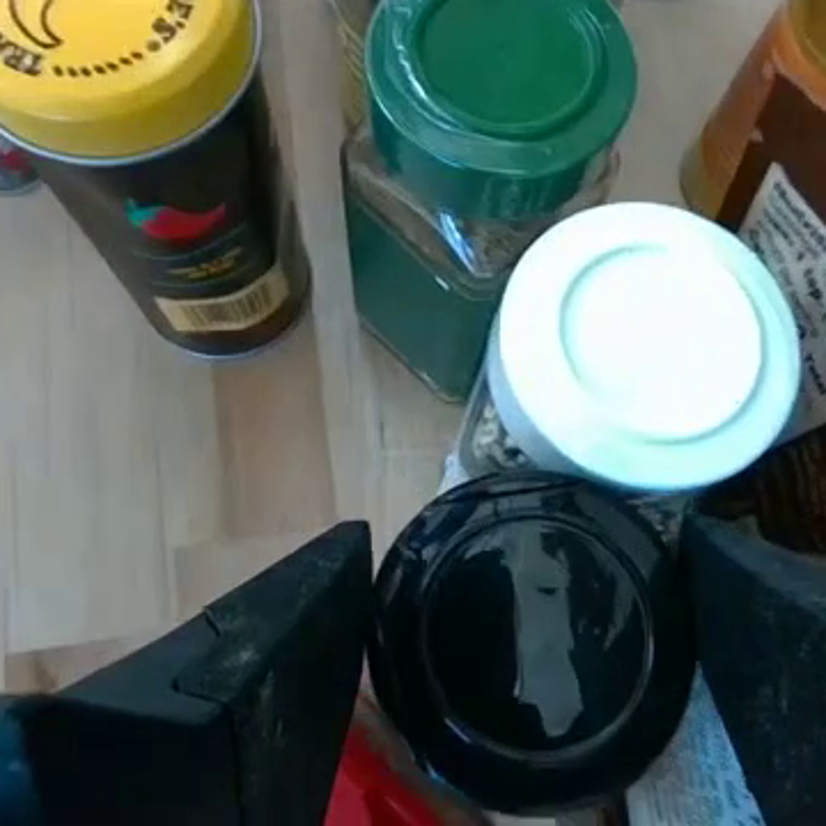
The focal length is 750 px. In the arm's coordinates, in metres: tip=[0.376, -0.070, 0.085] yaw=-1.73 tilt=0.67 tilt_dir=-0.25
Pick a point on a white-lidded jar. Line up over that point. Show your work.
White-lidded jar: pixel (645, 354)
Going straight down, the gripper lands at: (519, 548)
Offset right in the picture ~ 0.018 m
Offset up in the picture ~ 0.026 m
Picture right, in the arm's axes = (cos(yaw), sin(yaw)) = (cos(-1.73), sin(-1.73)) = (-0.159, -0.987)
Picture up, in the arm's axes = (-sin(yaw), cos(yaw)) = (0.987, -0.159)
Move = offset right * picture right + offset up * picture up = 0.018 * (-0.159, -0.987) + 0.026 * (0.987, -0.159) = (0.023, -0.022) m
Target = tip + move = (0.376, -0.070) + (0.023, -0.022) = (0.399, -0.092) m
Distance to move = sqrt(0.023**2 + (-0.022)**2) = 0.032 m
Lined up already (within 0.02 m)? 0.032 >= 0.02, so no
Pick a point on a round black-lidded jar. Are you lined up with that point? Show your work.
Round black-lidded jar: pixel (533, 641)
Going straight down, the gripper lands at: (519, 548)
Offset right in the picture ~ 0.000 m
Offset up in the picture ~ -0.013 m
Picture right, in the arm's axes = (cos(yaw), sin(yaw)) = (cos(-1.73), sin(-1.73)) = (-0.159, -0.987)
Picture up, in the arm's axes = (-sin(yaw), cos(yaw)) = (0.987, -0.159)
Move = offset right * picture right + offset up * picture up = 0.000 * (-0.159, -0.987) + (-0.013) * (0.987, -0.159) = (-0.013, 0.002) m
Target = tip + move = (0.376, -0.070) + (-0.013, 0.002) = (0.363, -0.068) m
Distance to move = sqrt((-0.013)**2 + 0.002**2) = 0.013 m
Lined up (within 0.02 m)? 0.013 < 0.02, so yes
